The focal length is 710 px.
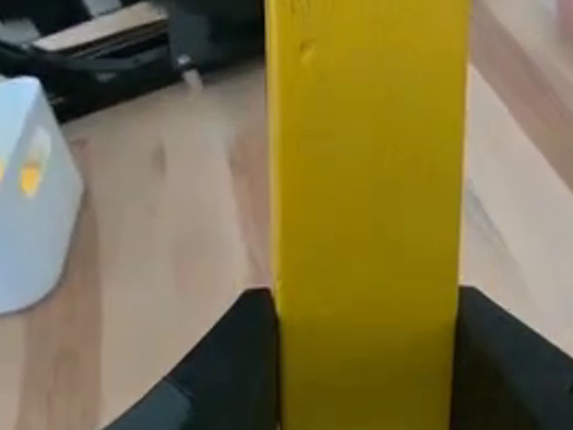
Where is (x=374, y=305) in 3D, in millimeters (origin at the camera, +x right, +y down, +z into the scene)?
(12, 12, 93)

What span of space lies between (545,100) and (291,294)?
375 millimetres

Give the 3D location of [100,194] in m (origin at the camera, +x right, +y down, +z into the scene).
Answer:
(-0.129, -0.014, 0.483)

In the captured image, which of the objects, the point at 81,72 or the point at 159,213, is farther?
the point at 81,72

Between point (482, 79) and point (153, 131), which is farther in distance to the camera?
point (153, 131)

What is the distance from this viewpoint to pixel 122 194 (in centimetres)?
47.6

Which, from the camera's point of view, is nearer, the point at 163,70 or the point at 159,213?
the point at 159,213

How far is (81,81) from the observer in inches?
21.91

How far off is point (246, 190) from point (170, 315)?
0.10 metres

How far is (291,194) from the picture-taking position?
0.298 ft

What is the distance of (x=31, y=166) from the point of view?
412mm

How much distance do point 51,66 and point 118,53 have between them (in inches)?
3.19

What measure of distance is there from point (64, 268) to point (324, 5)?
0.38m

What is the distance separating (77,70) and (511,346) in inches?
20.65

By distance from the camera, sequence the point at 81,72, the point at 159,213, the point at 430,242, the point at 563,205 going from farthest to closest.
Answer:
the point at 81,72
the point at 159,213
the point at 563,205
the point at 430,242

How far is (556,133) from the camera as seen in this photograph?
40.1 centimetres

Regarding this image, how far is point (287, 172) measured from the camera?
0.296 ft

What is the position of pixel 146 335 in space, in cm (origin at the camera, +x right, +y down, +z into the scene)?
(-7.6, 6.5, 37.7)

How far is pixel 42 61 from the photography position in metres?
0.54

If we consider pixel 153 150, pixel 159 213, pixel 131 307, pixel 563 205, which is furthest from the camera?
pixel 153 150

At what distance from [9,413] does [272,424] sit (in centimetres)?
32.1

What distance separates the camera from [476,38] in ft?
1.62

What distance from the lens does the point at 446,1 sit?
0.282 ft
